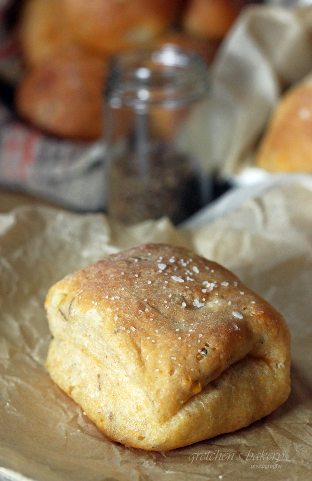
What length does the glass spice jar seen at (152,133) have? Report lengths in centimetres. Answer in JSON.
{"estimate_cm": 9.2}
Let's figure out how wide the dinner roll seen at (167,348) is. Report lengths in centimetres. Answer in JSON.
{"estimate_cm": 8.2}
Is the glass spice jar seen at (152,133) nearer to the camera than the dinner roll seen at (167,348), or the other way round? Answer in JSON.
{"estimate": "dinner roll"}
